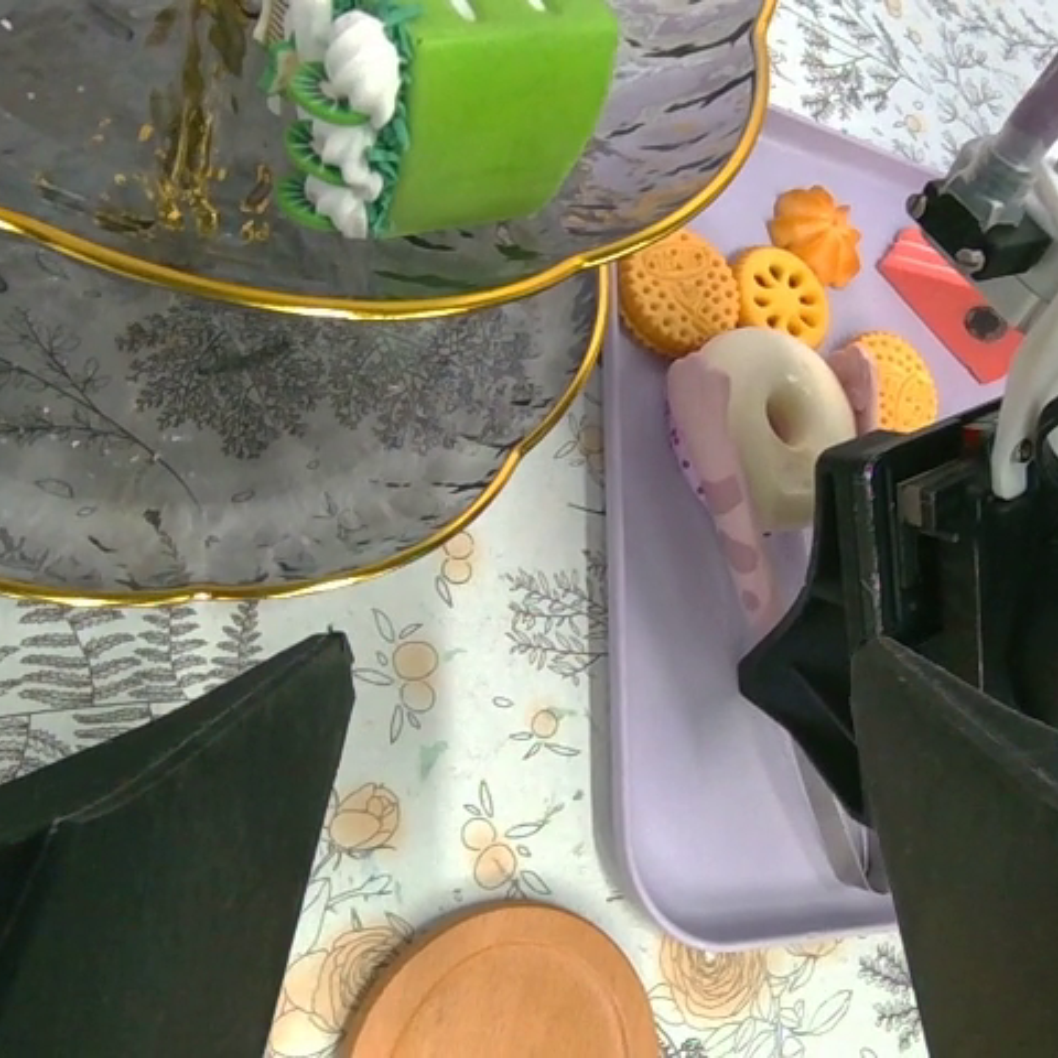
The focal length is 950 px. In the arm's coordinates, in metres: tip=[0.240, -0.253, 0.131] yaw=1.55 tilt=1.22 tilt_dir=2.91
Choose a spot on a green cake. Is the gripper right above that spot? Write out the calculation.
Green cake: at (439, 93)
Where the gripper would land: (378, 726)
Error right in the picture ≈ -0.040 m (measured in the arm's xy plane; from this camera angle, the point appears right of the landing spot)
Error up in the picture ≈ 0.067 m
Picture right, in the arm's axes = (cos(yaw), sin(yaw)) = (cos(1.55), sin(1.55)) = (0.021, 1.000)
Picture up, in the arm's axes = (-sin(yaw), cos(yaw)) = (-1.000, 0.021)
Move = error right · picture right + error up · picture up = -0.040 · (0.021, 1.000) + 0.067 · (-1.000, 0.021) = (-0.068, -0.039) m
New position = tip + move = (0.240, -0.253) + (-0.068, -0.039) = (0.172, -0.292) m
Length of the move = √((-0.068)² + (-0.039)²) = 0.078 m
Lined up (within 0.02 m)? 0.078 ≥ 0.02, so no
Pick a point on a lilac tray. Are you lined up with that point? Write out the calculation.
Lilac tray: at (732, 880)
Where the gripper would land: (378, 726)
Error right in the picture ≈ 0.114 m
Error up in the picture ≈ -0.043 m
Picture right, in the arm's axes = (cos(yaw), sin(yaw)) = (cos(1.55), sin(1.55)) = (0.021, 1.000)
Picture up, in the arm's axes = (-sin(yaw), cos(yaw)) = (-1.000, 0.021)
Move = error right · picture right + error up · picture up = 0.114 · (0.021, 1.000) + (-0.043) · (-1.000, 0.021) = (0.045, 0.113) m
New position = tip + move = (0.240, -0.253) + (0.045, 0.113) = (0.285, -0.140) m
Length of the move = √(0.045² + 0.113²) = 0.122 m
Lined up (within 0.02 m)? 0.122 ≥ 0.02, so no
